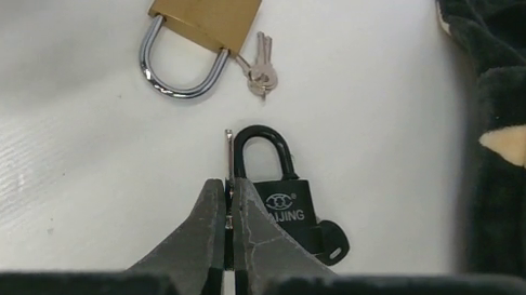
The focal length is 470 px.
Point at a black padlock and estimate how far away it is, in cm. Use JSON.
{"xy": [319, 236], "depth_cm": 28.7}
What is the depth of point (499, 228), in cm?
30.7
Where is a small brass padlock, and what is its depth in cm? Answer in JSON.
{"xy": [205, 4], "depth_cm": 31.8}
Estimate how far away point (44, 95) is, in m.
0.283
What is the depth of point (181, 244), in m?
0.092
